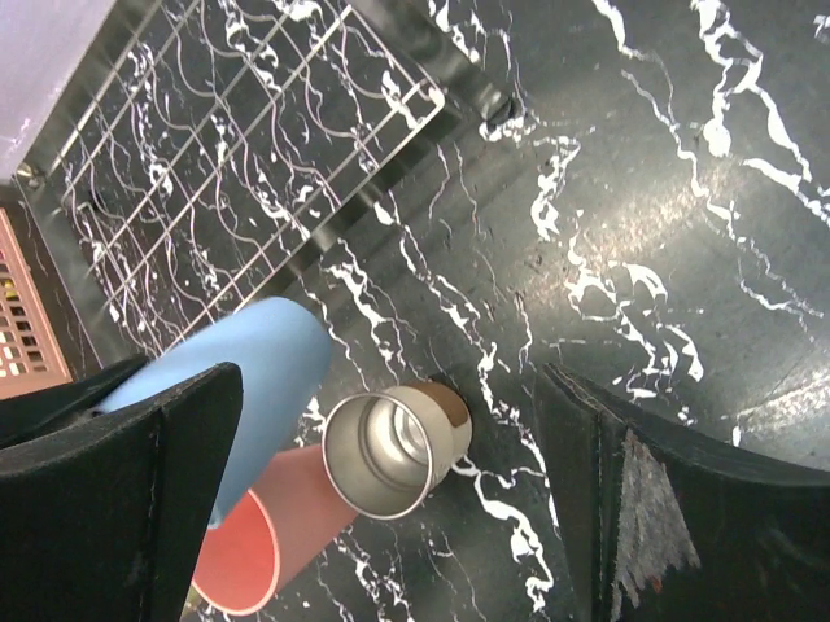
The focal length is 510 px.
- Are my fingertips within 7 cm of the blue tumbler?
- no
